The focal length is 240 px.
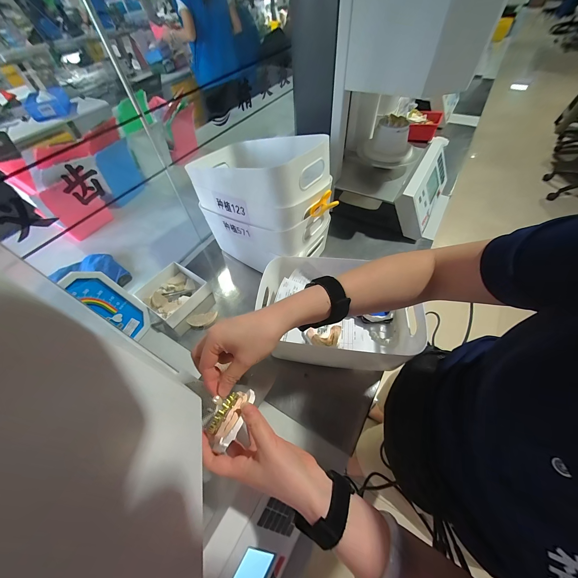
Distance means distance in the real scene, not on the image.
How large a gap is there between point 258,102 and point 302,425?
848 millimetres

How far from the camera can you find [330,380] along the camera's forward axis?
1.627ft

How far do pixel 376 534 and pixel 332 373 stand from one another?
275 millimetres

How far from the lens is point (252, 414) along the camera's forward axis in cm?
26.9

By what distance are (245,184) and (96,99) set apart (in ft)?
6.89

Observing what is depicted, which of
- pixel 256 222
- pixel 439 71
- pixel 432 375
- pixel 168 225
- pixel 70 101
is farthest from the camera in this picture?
pixel 70 101

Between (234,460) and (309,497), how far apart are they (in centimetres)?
8.8

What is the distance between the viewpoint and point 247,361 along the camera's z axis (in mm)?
263

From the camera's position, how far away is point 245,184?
45.9 cm

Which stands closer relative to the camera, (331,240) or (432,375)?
(432,375)

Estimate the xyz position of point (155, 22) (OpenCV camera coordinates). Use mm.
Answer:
(-963, -1920, 1760)

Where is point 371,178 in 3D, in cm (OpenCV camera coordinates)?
(24.3, -32.5, 72.0)

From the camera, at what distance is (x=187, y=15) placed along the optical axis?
5.423ft

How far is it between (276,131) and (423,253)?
112.8 centimetres

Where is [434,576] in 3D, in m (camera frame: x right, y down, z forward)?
(0.131, 0.259, 0.220)

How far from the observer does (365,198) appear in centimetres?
67.4

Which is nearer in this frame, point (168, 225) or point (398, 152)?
point (398, 152)

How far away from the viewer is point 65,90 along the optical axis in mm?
1835

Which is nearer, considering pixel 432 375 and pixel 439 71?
pixel 432 375

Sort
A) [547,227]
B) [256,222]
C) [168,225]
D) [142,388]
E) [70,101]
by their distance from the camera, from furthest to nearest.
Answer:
[70,101]
[168,225]
[256,222]
[547,227]
[142,388]

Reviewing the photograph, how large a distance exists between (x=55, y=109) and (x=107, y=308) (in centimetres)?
188.2

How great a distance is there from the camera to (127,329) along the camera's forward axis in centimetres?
55.1

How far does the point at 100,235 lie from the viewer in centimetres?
81.7
